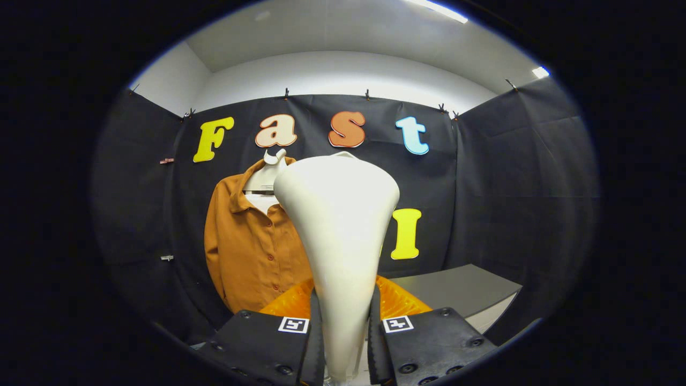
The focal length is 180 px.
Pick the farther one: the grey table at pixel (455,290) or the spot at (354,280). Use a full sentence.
Of the grey table at pixel (455,290) and the spot at (354,280), the one with the larger depth is the grey table at pixel (455,290).

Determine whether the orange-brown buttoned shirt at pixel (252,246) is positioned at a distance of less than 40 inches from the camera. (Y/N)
Y

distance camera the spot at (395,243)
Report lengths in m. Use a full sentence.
The z-distance from the camera to the spot at (395,243) is 0.882 meters.

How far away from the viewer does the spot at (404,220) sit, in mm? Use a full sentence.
The depth of the spot at (404,220) is 888 millimeters.

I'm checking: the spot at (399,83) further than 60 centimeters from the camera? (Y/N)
Y

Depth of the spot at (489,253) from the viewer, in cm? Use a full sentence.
From the lens, the spot at (489,253) is about 63.3 centimeters away.

